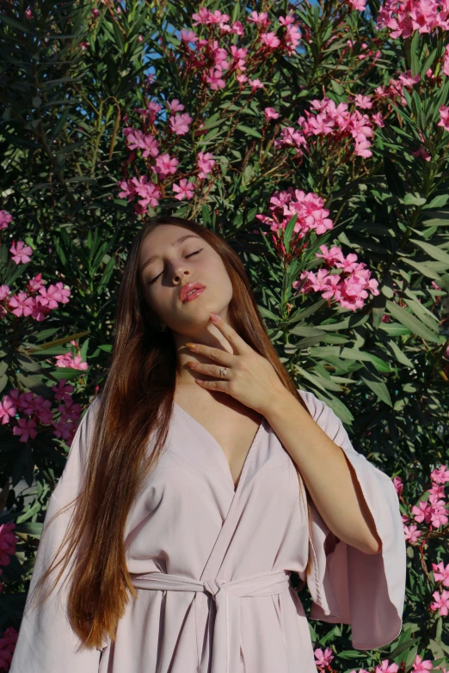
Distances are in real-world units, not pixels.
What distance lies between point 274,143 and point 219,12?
1.44ft

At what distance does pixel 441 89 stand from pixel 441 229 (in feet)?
1.20

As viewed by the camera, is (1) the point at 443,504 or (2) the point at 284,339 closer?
(2) the point at 284,339

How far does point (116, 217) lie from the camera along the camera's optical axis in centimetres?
218

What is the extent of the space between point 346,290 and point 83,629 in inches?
36.1

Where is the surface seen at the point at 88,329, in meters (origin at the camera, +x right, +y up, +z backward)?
(-0.38, 0.02, -2.03)

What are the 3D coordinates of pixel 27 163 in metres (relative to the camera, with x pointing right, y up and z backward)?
(-0.62, 0.54, -2.29)

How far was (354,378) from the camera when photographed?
2.12 metres

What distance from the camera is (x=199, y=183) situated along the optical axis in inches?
83.6

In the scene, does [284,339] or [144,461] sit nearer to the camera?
[144,461]

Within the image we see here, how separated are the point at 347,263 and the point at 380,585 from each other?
2.40 feet

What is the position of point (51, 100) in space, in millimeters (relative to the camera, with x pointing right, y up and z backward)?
(-491, 671, -2068)

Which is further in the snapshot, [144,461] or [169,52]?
[169,52]

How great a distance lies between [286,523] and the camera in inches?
48.4

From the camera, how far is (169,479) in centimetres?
119

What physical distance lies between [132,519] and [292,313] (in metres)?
0.73

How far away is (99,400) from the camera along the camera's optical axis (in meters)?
1.37

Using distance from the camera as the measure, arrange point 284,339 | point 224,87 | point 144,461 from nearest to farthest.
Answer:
point 144,461 < point 284,339 < point 224,87

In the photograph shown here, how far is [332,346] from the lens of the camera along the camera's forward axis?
1819 mm

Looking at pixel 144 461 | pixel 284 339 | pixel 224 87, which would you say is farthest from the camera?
pixel 224 87

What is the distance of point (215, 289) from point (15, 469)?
2.71 feet

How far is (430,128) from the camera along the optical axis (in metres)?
1.80

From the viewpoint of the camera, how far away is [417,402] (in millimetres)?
2162
